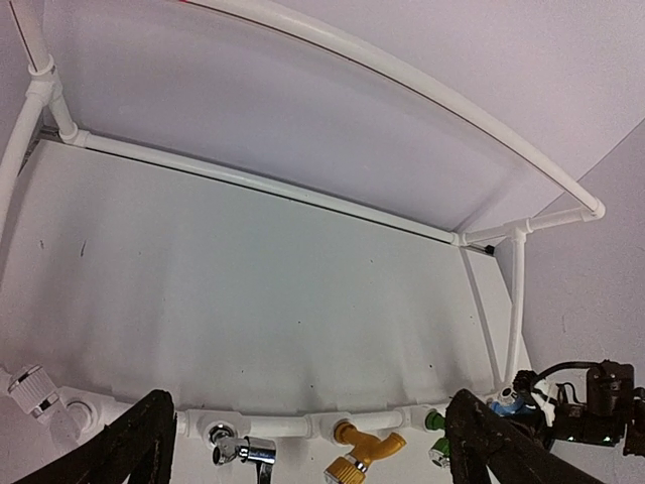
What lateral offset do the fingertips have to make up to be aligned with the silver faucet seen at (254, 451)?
About 5.8 centimeters to the left, I think.
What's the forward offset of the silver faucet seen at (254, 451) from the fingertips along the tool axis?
10.4 centimeters from the fingertips.
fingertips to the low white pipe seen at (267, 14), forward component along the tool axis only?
About 22.5 centimeters along the axis.
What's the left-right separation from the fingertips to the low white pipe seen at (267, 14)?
Around 3.8 centimeters to the left.
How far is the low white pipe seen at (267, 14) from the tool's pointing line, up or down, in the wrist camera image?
Nudge it 14.6 centimeters up.
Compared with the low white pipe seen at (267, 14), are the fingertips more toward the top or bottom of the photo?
The fingertips are nearer the bottom of the photo than the low white pipe seen at (267, 14).
